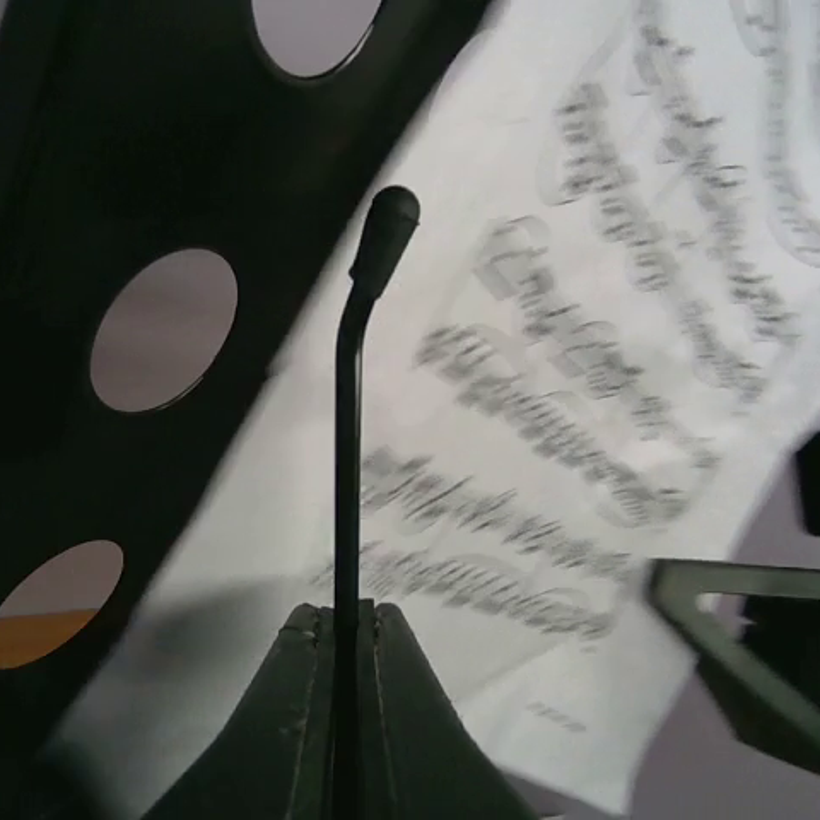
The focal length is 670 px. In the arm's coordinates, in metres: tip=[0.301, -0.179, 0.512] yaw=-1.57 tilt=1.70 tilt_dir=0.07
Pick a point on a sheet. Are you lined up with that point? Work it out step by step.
Sheet: at (656, 400)
Spot straight below the gripper: (345, 641)
Offset right in the image ≈ 0.077 m
Offset up in the image ≈ 0.104 m
Image right, in the arm's axes = (cos(yaw), sin(yaw)) = (cos(-1.57), sin(-1.57)) = (0.001, -1.000)
Image up, in the arm's axes = (-sin(yaw), cos(yaw)) = (1.000, 0.001)
Move = offset right × image right + offset up × image up = 0.077 × (0.001, -1.000) + 0.104 × (1.000, 0.001) = (0.104, -0.077) m
New position = tip + move = (0.301, -0.179) + (0.104, -0.077) = (0.405, -0.256) m
Distance to move = √(0.104² + (-0.077)²) = 0.129 m
Lined up (within 0.02 m)? 0.129 ≥ 0.02, so no
